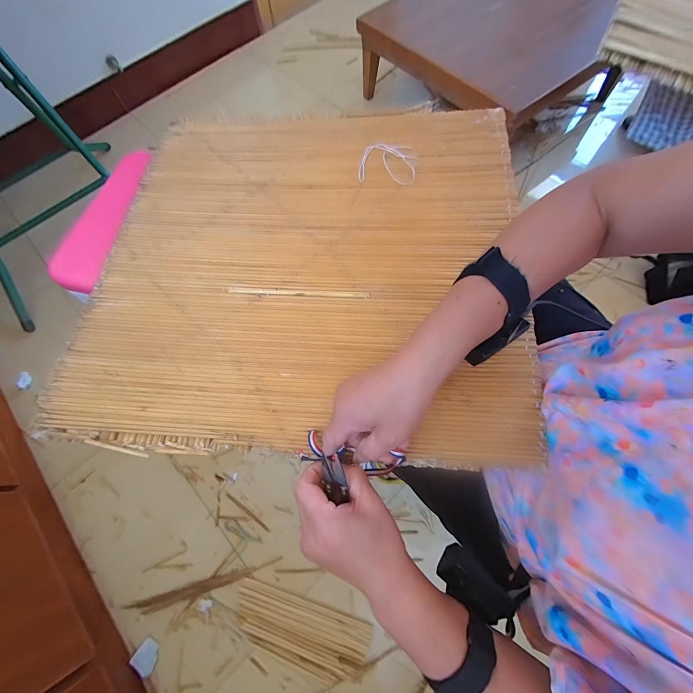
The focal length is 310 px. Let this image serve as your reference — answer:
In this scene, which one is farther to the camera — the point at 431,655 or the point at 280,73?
the point at 280,73

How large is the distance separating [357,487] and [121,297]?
36.5 cm

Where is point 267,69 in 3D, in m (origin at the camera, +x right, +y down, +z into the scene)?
(-0.331, -1.152, 1.277)

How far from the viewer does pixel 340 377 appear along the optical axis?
1.133 feet

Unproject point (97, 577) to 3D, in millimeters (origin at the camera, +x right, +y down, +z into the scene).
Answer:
(-540, 502, 666)

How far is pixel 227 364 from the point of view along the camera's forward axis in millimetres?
354

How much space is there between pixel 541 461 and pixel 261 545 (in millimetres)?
616

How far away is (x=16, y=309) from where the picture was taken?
2.901 feet

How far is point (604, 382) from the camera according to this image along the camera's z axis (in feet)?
0.858

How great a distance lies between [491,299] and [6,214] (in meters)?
1.614

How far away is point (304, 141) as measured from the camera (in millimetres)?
468

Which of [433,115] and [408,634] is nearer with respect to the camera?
[408,634]

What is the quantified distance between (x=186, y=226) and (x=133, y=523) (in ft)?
2.252

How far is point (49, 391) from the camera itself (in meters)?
0.341

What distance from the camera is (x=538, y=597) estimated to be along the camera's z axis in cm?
30.6

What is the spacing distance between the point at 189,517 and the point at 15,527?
1.003 ft

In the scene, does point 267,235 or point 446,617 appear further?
point 267,235

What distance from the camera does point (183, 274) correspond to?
0.396 metres

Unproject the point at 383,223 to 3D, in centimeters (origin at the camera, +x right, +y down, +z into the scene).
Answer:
(4.9, -16.6, 41.3)

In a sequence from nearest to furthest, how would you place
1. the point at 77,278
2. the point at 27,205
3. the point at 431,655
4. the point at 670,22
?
the point at 431,655
the point at 77,278
the point at 670,22
the point at 27,205

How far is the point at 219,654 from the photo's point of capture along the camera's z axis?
1.966ft

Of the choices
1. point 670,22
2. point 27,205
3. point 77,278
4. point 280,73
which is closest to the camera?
point 77,278

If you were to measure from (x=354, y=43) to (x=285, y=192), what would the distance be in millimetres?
1374
